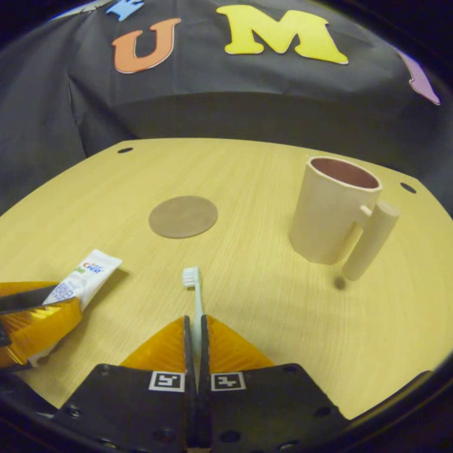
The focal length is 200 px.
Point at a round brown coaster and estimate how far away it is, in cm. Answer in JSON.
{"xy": [183, 216], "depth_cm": 26.2}
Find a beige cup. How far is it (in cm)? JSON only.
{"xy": [333, 211], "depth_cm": 13.8}
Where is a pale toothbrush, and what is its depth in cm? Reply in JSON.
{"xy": [197, 293], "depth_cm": 16.4}
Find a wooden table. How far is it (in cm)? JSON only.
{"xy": [248, 296], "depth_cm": 16.3}
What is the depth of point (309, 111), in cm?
39.7
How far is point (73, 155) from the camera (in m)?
0.734
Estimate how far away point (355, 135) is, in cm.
37.6
